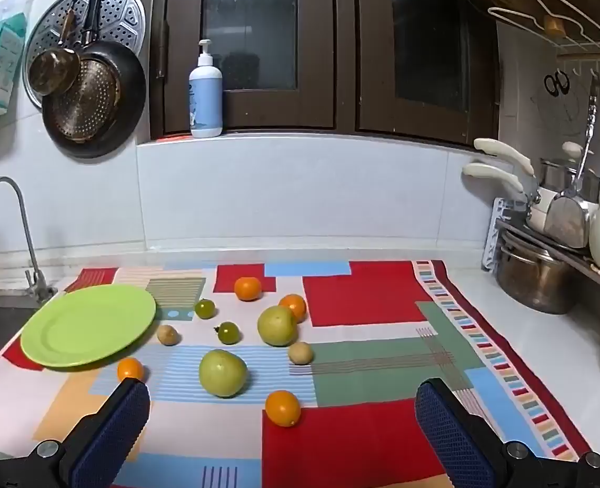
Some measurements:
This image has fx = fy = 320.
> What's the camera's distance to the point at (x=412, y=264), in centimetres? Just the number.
60.6
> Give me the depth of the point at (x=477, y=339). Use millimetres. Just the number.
405
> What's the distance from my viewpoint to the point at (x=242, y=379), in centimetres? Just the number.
29.5
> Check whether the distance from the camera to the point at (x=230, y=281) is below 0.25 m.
nope
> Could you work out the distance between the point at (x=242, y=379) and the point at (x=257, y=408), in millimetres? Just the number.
33
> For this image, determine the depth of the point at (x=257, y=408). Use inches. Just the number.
11.4
